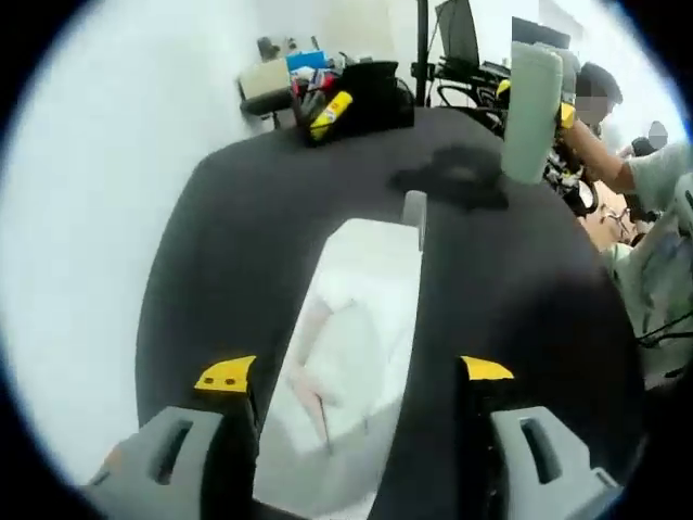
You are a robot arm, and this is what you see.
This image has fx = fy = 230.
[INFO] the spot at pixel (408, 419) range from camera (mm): 138
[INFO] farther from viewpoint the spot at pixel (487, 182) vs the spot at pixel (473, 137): spot at pixel (473, 137)
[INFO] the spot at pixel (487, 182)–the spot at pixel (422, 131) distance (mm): 176
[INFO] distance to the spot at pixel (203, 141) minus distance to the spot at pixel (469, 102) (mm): -950
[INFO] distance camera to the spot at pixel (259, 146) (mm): 405
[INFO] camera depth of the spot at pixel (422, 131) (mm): 375
